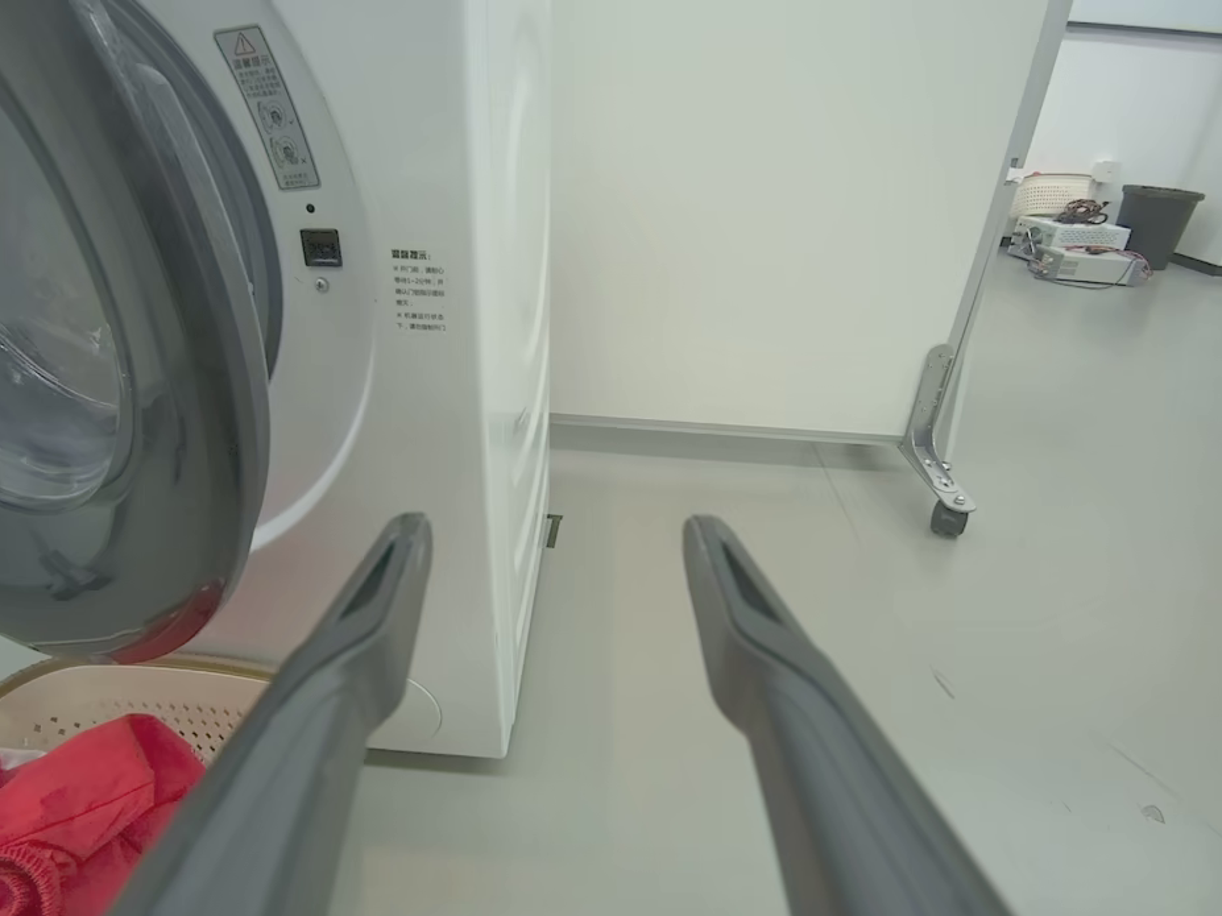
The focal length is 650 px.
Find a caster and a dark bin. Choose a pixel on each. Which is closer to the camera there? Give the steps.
Caster: pixel (949, 522), depth ≈ 84.0 cm
Dark bin: pixel (1159, 212), depth ≈ 211.1 cm
Depths: 84.0 < 211.1
Closer to the camera: caster
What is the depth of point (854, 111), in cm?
73.2
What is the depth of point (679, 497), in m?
0.928
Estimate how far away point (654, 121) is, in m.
0.767
